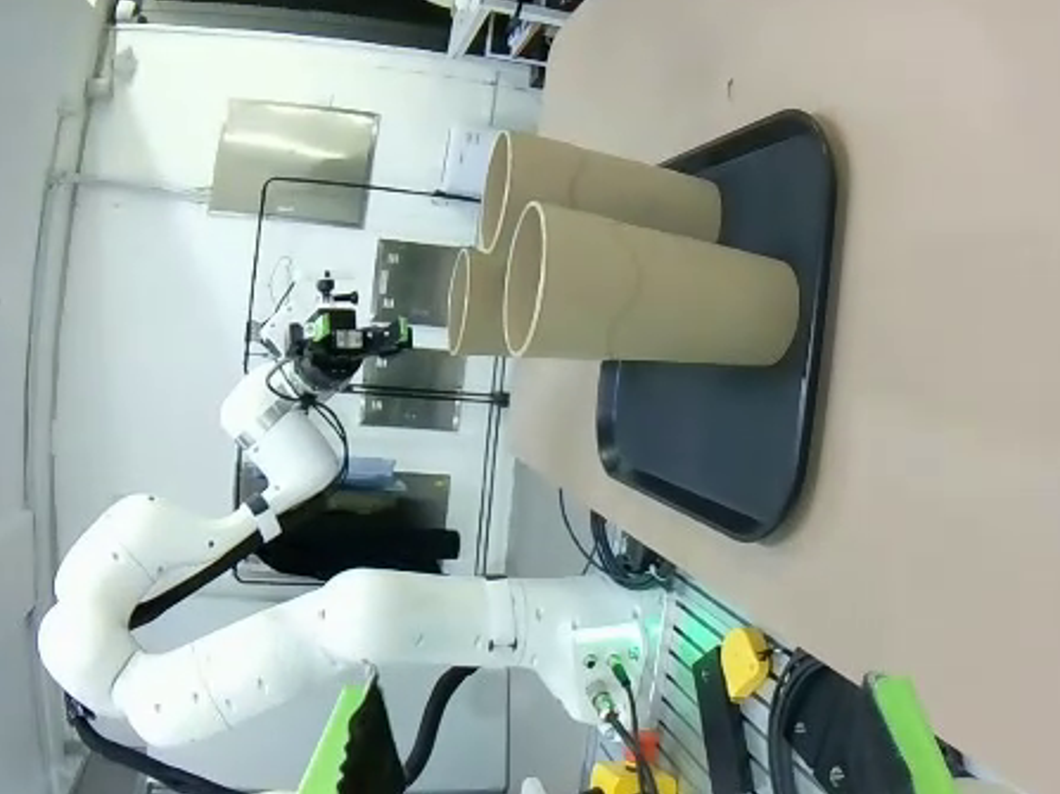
Would turning the camera to the right make the black tray at (710, 439) drift toward the edge of the frame?
Answer:
no
Would nudging the camera leftward bring the black tray at (710, 439) closer to the middle of the view?
Answer:
no
